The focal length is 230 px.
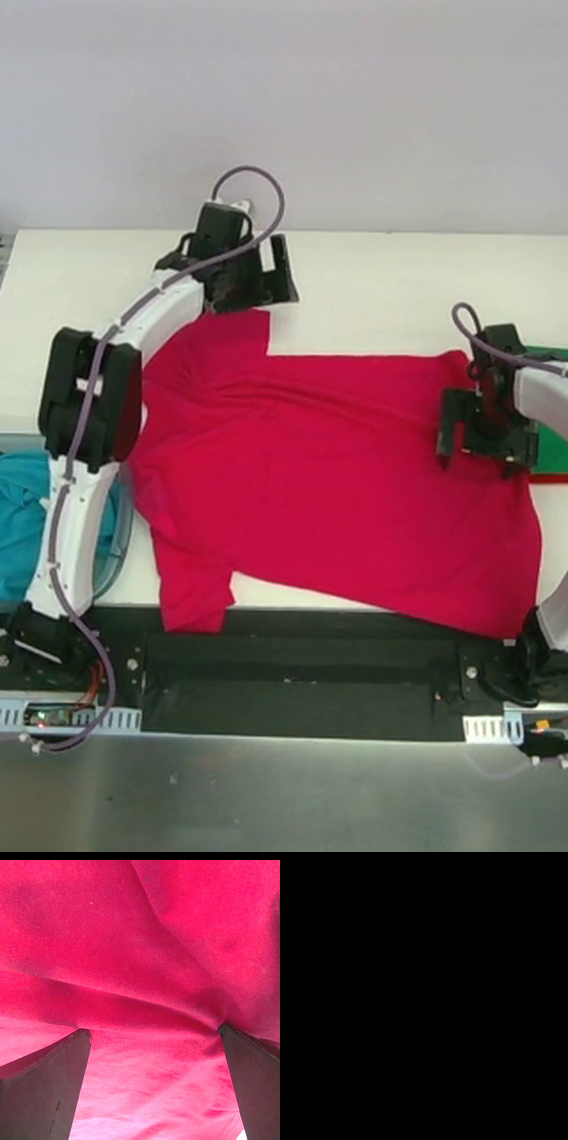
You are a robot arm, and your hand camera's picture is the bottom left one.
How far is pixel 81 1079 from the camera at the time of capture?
133mm

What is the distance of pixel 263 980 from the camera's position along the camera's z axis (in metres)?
0.107

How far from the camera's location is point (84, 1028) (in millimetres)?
142

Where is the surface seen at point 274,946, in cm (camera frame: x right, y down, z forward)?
(5.9, -2.4, 9.5)

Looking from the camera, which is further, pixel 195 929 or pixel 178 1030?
pixel 178 1030

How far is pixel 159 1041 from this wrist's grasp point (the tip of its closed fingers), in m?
0.008

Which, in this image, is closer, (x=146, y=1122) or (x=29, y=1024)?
(x=29, y=1024)

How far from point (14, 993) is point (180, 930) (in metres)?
0.094

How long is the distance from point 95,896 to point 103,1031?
8.1 cm

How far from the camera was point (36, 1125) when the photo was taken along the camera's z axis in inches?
3.40

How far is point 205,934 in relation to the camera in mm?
98

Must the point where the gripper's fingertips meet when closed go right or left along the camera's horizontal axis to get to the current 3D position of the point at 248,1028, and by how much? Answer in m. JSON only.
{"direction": "right", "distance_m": 0.054}

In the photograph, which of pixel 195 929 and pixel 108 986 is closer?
pixel 195 929

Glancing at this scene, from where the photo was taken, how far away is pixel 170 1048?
0.153 meters

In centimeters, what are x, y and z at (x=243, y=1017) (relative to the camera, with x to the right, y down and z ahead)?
(6.0, 1.0, 12.6)

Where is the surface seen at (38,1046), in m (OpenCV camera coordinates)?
(-0.069, 0.032, 0.159)

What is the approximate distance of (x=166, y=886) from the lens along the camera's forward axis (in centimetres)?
8.8

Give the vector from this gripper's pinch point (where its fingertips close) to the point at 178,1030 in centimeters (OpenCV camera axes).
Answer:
(1.3, -0.1, -1.3)

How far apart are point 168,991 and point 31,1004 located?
0.251 feet

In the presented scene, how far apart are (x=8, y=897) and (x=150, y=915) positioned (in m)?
0.058

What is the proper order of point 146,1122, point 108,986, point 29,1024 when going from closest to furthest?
point 108,986 < point 29,1024 < point 146,1122

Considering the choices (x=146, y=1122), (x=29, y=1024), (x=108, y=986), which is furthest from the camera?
(x=146, y=1122)

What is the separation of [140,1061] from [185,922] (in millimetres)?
106

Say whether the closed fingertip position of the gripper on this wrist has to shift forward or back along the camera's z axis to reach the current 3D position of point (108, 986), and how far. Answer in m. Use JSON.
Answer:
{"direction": "back", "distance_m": 0.029}

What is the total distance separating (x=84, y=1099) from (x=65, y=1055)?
0.342 feet

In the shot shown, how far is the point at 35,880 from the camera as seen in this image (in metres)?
0.092

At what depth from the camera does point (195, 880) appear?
8.5 centimetres
